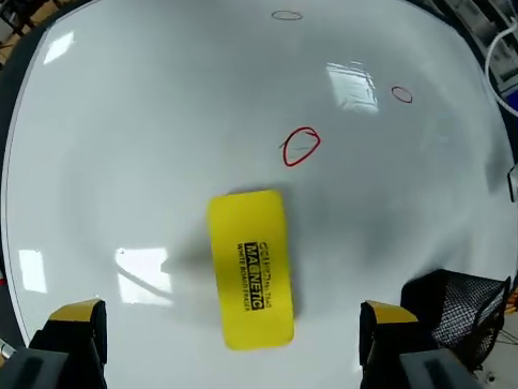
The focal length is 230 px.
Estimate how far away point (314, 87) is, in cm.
17.4
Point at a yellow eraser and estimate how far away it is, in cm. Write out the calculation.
Pixel: (247, 228)
Edge pixels: (215, 274), (287, 266)
Apparent span = sqrt((287 - 215)**2 + (274 - 266)**2) = 72 px
Physical span ~ 4.7 cm
Depth = focal length * physical span / apparent span = 230 * 4.7 / 72 = 15.0 cm
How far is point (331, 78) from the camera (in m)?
0.17
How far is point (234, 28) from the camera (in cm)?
18.0
